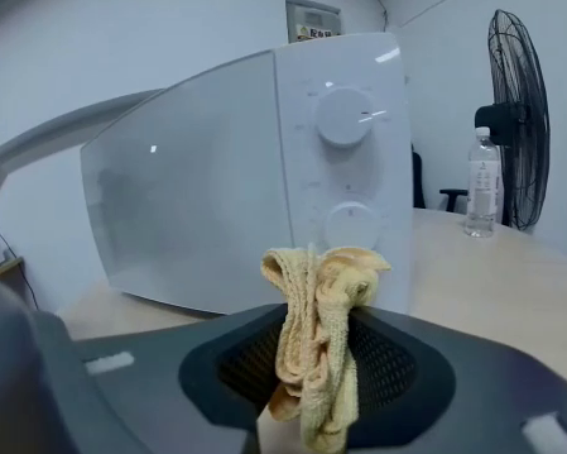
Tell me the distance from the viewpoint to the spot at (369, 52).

about 95 mm

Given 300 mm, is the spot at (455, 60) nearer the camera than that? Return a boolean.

false

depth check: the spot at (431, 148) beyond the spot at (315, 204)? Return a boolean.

true

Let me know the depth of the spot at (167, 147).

about 169 mm

